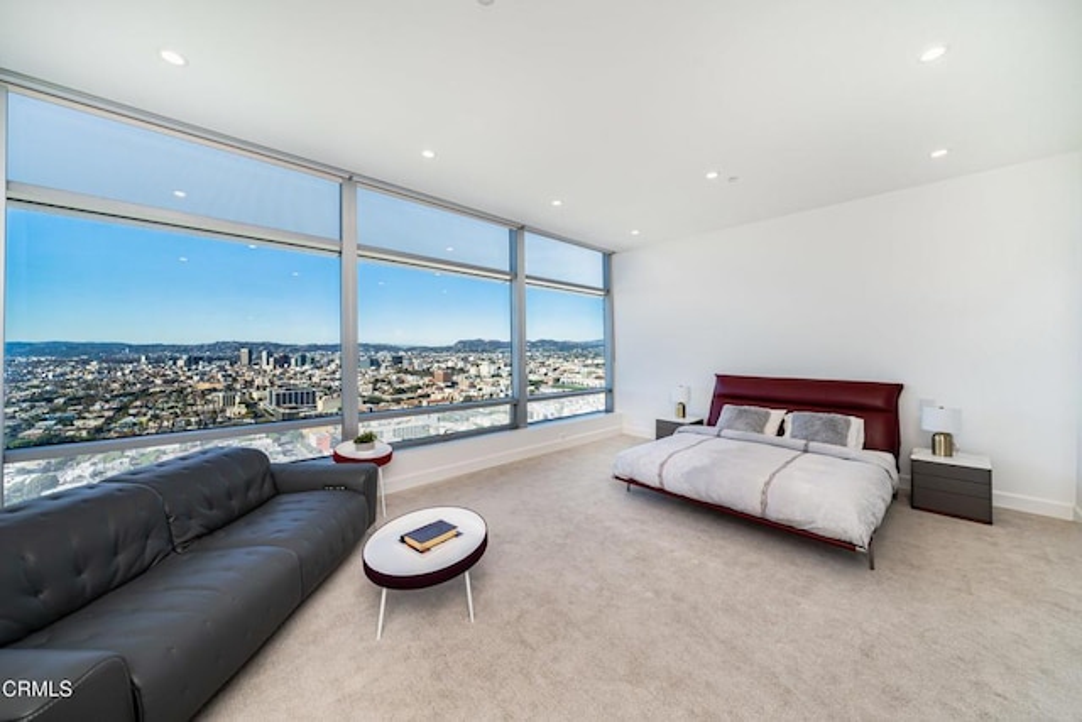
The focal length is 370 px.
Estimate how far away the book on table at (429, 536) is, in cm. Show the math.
Edge pixels: (407, 546), (456, 526)
Actual size: about 31.0 cm
Apparent size = sqrt((456 - 407)^2 + (546 - 526)^2) = 53 px
Depth = focal length * actual size / apparent size = 370 * 31.0 / 53 = 216.4 cm
